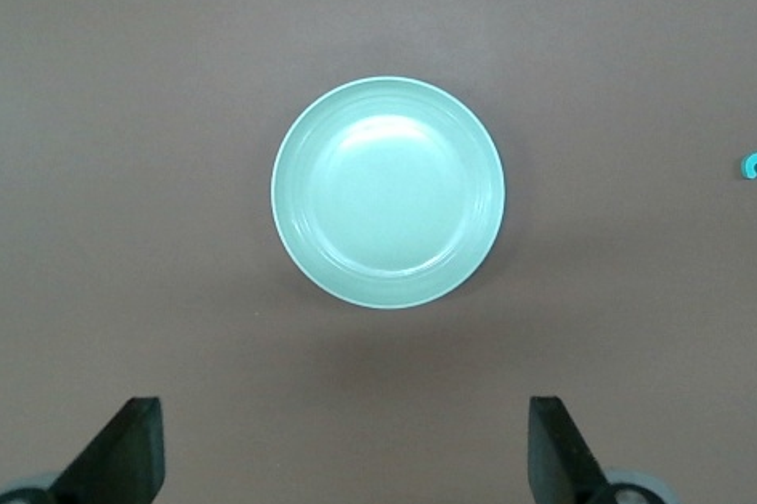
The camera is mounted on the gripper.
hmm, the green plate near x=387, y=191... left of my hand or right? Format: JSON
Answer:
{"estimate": "right"}
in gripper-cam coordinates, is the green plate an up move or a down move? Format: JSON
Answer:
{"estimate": "up"}
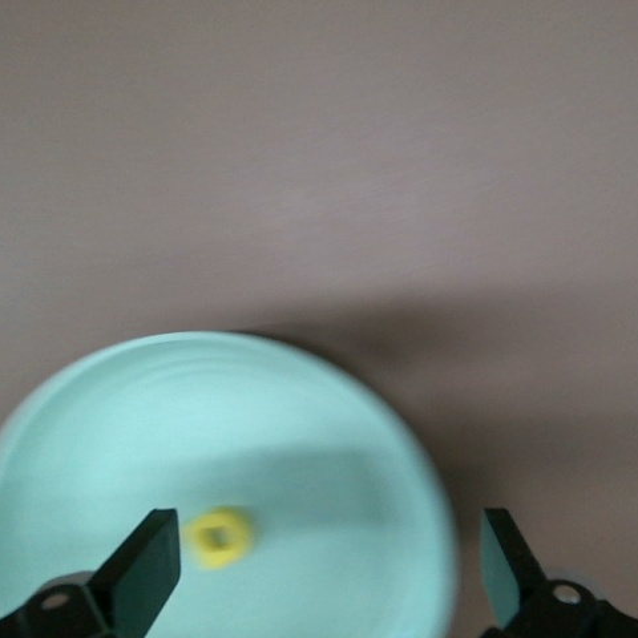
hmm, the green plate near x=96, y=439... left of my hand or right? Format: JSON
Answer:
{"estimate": "left"}
